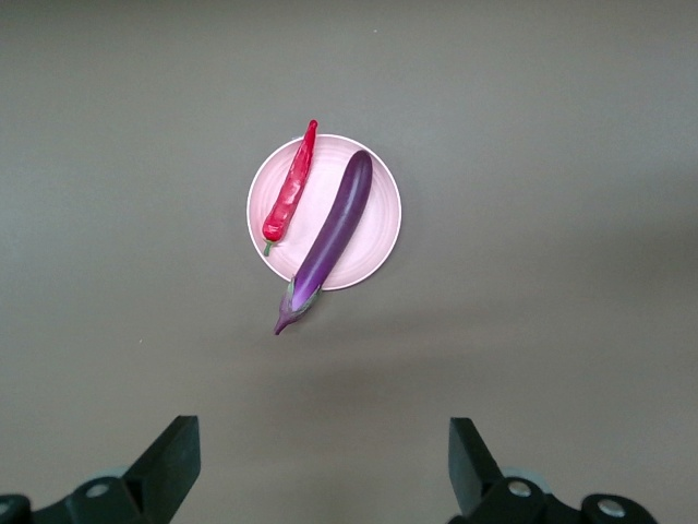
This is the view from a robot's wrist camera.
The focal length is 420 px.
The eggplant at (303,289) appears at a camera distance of 52.2 centimeters.
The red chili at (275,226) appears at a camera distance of 53.7 centimeters.
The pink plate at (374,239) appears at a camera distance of 55.7 centimeters.
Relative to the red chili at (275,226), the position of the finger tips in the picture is lower.
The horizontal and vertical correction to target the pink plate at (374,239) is 3.9 centimeters right and 6.3 centimeters up.
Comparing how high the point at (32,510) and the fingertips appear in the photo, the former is lower.
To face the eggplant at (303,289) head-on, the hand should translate 5.0 centimeters left and 0.2 centimeters up.
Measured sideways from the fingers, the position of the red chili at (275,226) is 8.8 centimeters left.
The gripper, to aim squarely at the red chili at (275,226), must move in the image up.
